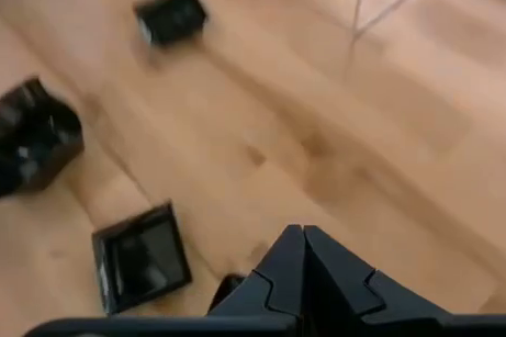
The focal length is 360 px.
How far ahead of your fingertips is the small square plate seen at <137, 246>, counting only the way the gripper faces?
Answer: about 129 mm
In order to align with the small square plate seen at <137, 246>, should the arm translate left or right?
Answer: left
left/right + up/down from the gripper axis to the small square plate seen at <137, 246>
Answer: left by 110 mm, then down by 77 mm
